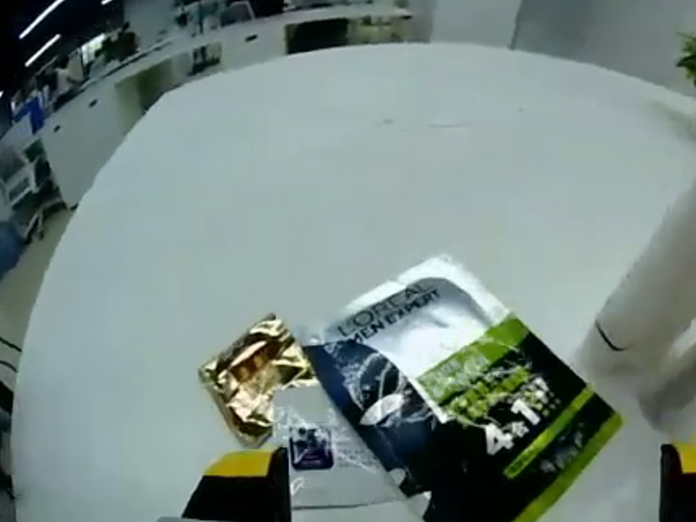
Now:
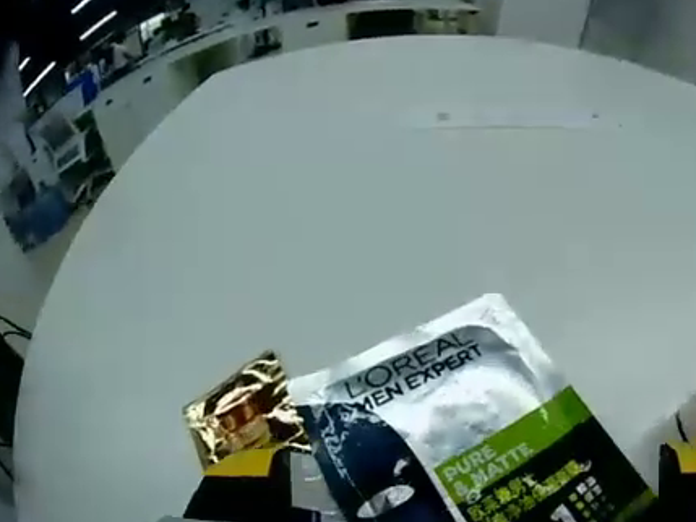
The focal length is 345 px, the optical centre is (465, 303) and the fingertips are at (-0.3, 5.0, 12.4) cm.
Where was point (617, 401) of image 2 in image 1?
[551, 323]
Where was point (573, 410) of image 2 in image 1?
[516, 330]
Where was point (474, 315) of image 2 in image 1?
[431, 270]
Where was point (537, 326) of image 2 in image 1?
[481, 273]
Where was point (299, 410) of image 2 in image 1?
[303, 351]
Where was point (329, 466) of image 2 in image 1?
[333, 388]
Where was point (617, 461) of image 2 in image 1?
[558, 366]
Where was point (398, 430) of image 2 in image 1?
[384, 354]
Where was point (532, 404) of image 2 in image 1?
[485, 328]
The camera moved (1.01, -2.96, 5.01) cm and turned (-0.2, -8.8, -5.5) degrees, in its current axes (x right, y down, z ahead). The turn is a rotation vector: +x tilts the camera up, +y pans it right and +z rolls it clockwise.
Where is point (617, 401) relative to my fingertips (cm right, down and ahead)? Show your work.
In image 1: (551, 323)
Lens distortion: too large to triangulate
Depth ≈ 15.5 cm
Right of the camera ≈ 7.5 cm
Down from the camera ≈ 4.8 cm
Offset = (right, down, depth) - fingertips = (7.5, 4.8, 15.5) - (-0.3, 5.0, 12.4) = (7.8, -0.2, 3.1) cm
If I closed now, would that point be between the fingertips? no
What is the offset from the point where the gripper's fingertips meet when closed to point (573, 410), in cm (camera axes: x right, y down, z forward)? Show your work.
In image 1: (516, 330)
Lens distortion: too large to triangulate
Depth ≈ 14.9 cm
Right of the camera ≈ 5.0 cm
Down from the camera ≈ 5.0 cm
Offset = (right, down, depth) - fingertips = (5.0, 5.0, 14.9) - (-0.3, 5.0, 12.4) = (5.3, 0.0, 2.5) cm
If I closed now, would that point be between the fingertips? no
